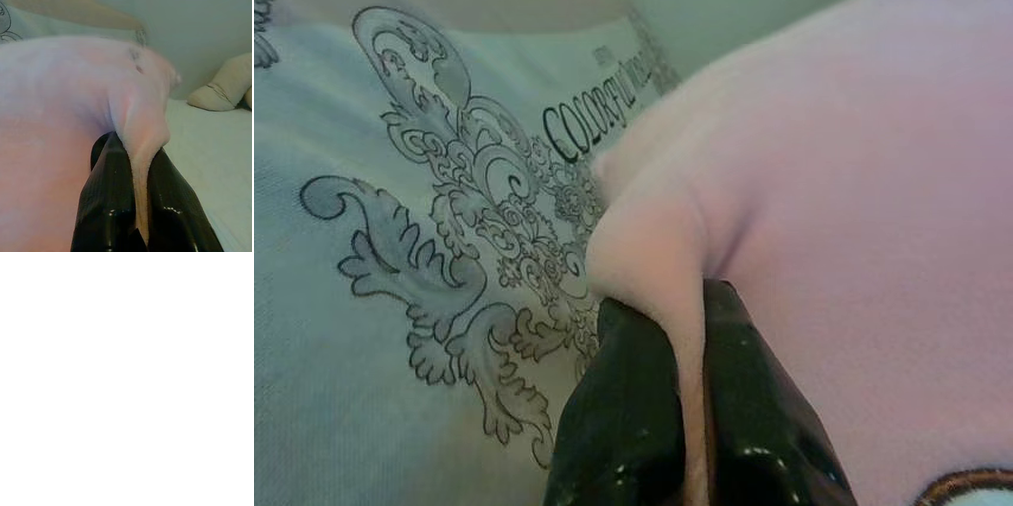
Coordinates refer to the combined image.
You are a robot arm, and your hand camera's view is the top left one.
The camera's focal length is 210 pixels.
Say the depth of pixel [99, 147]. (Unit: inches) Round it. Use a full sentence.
Looking through the camera, pixel [99, 147] is about 3 in away.
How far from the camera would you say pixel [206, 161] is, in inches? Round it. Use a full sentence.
The estimated depth of pixel [206, 161] from the camera is 23 in.
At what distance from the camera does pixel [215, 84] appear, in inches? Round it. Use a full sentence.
The depth at pixel [215, 84] is 45 in.
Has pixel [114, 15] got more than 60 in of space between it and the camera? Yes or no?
no
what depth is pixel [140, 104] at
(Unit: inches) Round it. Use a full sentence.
Pixel [140, 104] has a depth from the camera of 4 in.
